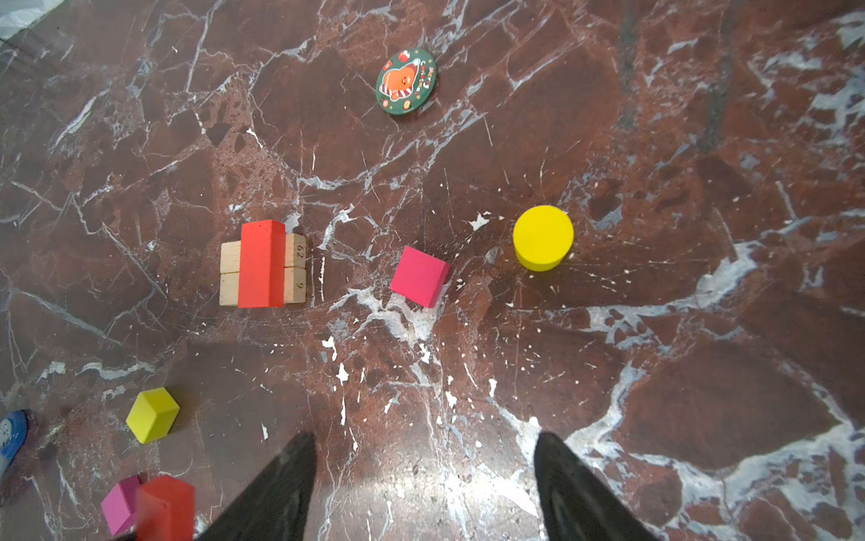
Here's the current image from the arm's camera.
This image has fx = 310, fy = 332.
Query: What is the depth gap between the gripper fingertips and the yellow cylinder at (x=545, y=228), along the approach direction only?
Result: 93 mm along the approach axis.
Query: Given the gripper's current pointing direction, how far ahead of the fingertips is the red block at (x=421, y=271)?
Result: Close to 116 mm.
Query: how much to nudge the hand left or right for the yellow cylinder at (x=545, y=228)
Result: It comes to 68 mm to the right.
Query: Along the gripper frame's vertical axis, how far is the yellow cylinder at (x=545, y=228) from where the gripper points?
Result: You'd move 34 mm up.
